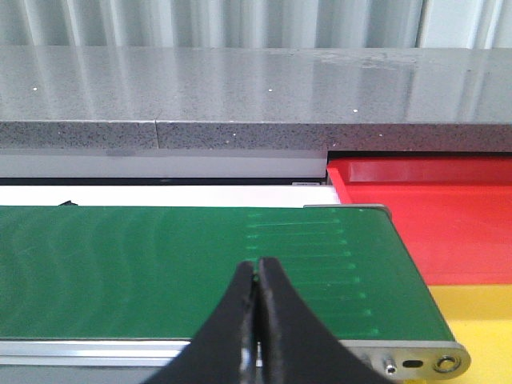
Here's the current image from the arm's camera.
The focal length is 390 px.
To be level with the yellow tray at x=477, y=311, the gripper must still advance 6.9 in.
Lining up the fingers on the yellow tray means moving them 7.1 in right and 5.7 in down.
